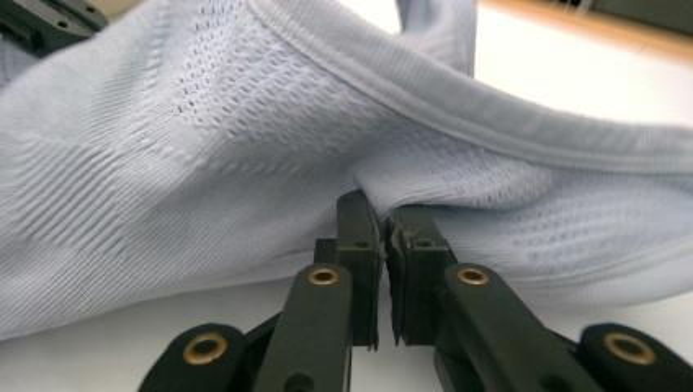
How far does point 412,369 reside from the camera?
13.7 cm

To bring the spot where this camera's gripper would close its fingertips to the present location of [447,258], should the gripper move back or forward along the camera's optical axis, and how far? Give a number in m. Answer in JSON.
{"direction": "back", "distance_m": 0.031}

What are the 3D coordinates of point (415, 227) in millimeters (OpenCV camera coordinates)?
(18, 8, 90)

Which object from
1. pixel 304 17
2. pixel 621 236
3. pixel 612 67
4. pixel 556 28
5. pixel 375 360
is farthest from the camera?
pixel 556 28

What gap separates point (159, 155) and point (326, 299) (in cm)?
6.5

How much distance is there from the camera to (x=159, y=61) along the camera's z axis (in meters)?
0.106

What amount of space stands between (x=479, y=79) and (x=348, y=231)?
23.1 centimetres

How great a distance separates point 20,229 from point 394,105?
10.5cm

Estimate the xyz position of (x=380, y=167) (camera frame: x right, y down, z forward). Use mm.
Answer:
(11, -9, 112)

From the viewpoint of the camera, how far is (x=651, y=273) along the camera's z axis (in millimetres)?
114

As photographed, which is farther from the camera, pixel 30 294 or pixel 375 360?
pixel 375 360

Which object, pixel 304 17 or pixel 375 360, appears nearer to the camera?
pixel 304 17

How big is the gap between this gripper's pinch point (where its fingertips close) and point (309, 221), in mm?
28

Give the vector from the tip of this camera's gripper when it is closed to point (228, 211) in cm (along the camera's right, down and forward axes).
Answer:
(-4.8, -0.1, 0.5)

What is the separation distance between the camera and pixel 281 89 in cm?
9.1

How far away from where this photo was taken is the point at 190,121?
9.6cm

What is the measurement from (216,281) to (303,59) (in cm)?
9.1

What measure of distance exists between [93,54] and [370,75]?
92 mm

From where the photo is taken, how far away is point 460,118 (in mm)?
94

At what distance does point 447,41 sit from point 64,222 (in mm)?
128

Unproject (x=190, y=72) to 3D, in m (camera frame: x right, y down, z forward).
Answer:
(-0.044, -0.035, 0.101)

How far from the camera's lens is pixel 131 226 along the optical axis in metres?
0.103

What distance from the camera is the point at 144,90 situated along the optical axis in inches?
4.13

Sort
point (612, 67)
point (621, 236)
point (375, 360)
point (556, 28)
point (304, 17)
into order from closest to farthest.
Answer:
point (304, 17) → point (621, 236) → point (375, 360) → point (612, 67) → point (556, 28)

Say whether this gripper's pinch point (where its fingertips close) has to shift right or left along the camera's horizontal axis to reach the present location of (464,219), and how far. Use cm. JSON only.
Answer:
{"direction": "right", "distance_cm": 3.1}

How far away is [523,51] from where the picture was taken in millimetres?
299

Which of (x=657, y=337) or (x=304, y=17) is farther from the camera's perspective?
(x=657, y=337)
